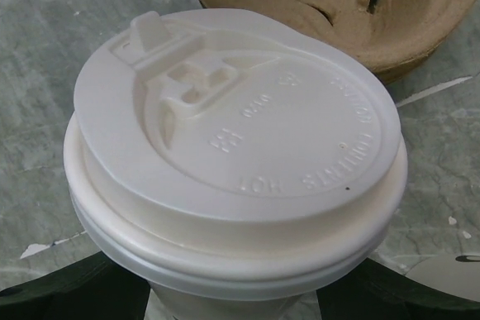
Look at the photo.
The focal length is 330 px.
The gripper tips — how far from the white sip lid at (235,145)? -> The gap is 0.083 meters.
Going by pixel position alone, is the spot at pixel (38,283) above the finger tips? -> No.
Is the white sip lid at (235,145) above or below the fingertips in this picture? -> In the picture, the white sip lid at (235,145) is above the fingertips.
